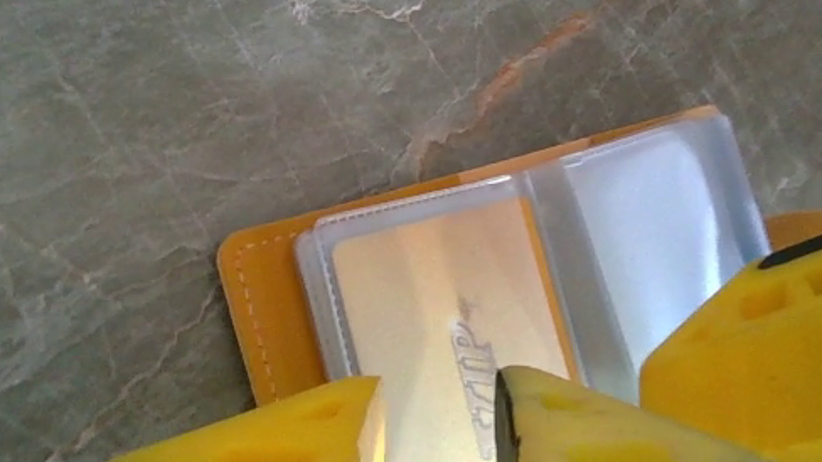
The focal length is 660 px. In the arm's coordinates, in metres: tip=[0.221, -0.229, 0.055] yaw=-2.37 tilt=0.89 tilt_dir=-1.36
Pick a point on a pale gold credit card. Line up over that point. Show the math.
Pale gold credit card: at (447, 295)
Spot straight below the gripper: (314, 387)
Gap right in the picture ≈ 0.026 m
Gap up in the picture ≈ 0.018 m
Picture right, in the arm's axes = (cos(yaw), sin(yaw)) = (cos(-2.37), sin(-2.37)) = (-0.717, -0.697)
Picture up, in the arm's axes = (-sin(yaw), cos(yaw)) = (0.697, -0.717)
Move = gap right × picture right + gap up × picture up = 0.026 × (-0.717, -0.697) + 0.018 × (0.697, -0.717) = (-0.006, -0.031) m
Target = tip + move = (0.221, -0.229) + (-0.006, -0.031) = (0.215, -0.260) m
Length of the move = √((-0.006)² + (-0.031)²) = 0.032 m
Lined up already (within 0.02 m)? 0.032 ≥ 0.02, so no
